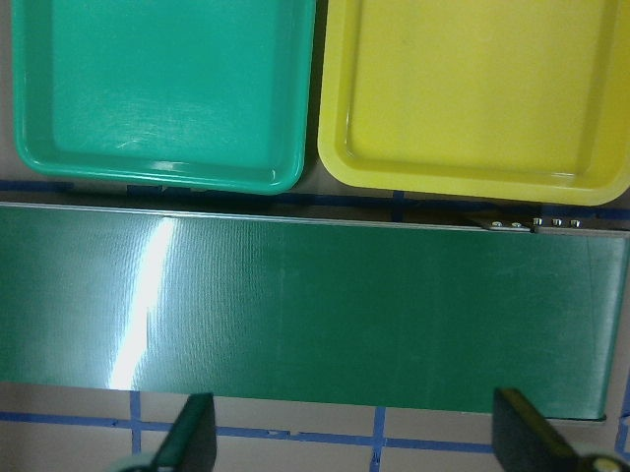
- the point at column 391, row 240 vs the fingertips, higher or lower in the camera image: higher
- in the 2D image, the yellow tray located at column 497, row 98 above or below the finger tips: above
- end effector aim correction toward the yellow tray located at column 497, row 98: 142 mm to the right, then 149 mm up
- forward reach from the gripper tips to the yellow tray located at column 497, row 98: 251 mm
